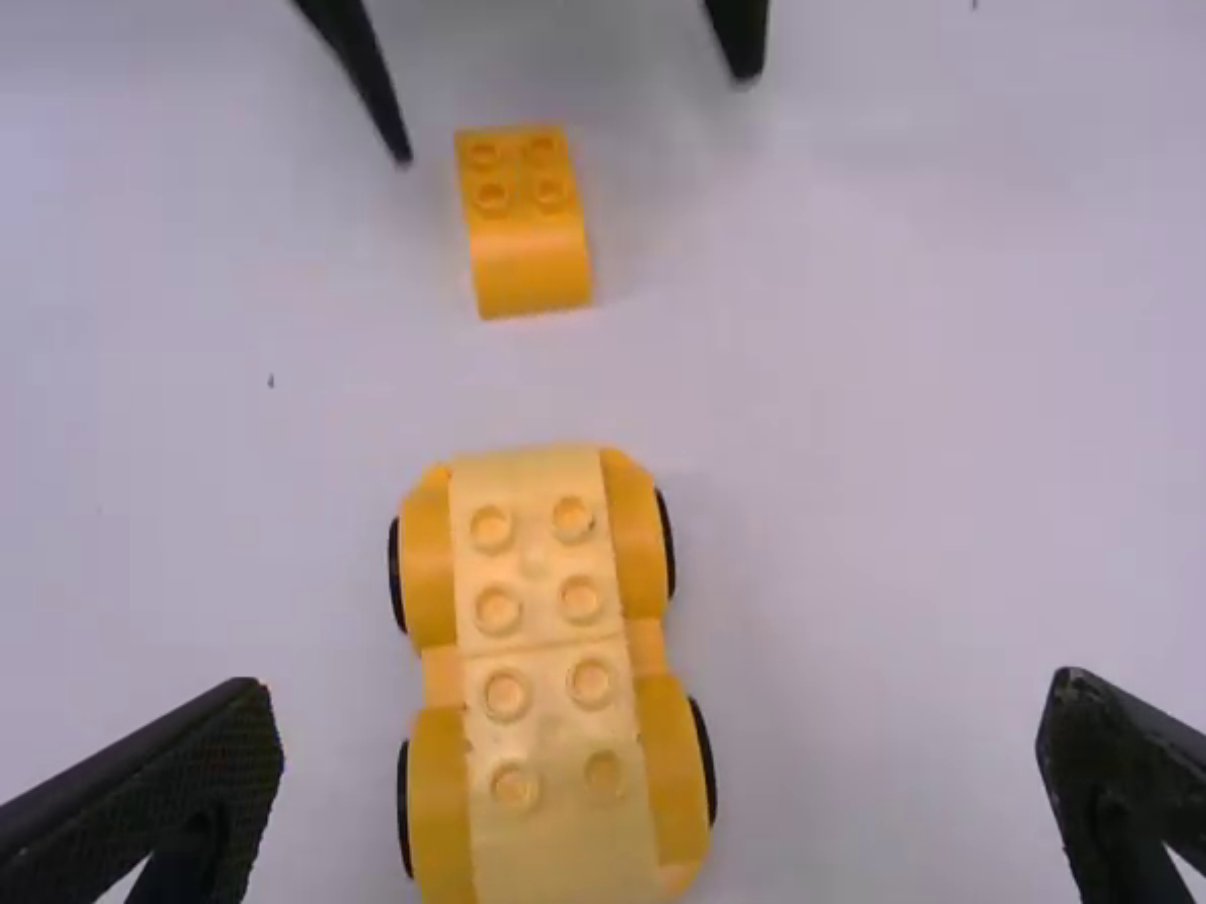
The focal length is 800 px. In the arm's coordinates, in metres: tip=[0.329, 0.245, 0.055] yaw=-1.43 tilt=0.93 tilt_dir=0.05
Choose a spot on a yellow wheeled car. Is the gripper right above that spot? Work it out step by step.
Yellow wheeled car: pixel (546, 684)
Where the gripper would land: (622, 756)
Error right in the picture ≈ -0.014 m
Error up in the picture ≈ 0.012 m
Picture right, in the arm's axes = (cos(yaw), sin(yaw)) = (cos(-1.43), sin(-1.43)) = (0.140, -0.990)
Picture up, in the arm's axes = (-sin(yaw), cos(yaw)) = (0.990, 0.140)
Move = error right × picture right + error up × picture up = -0.014 × (0.140, -0.990) + 0.012 × (0.990, 0.140) = (0.010, 0.016) m
Goal = tip + move = (0.329, 0.245) + (0.010, 0.016) = (0.339, 0.261) m
Distance to move = √(0.010² + 0.016²) = 0.019 m
Lined up (within 0.02 m)? 0.019 < 0.02, so yes
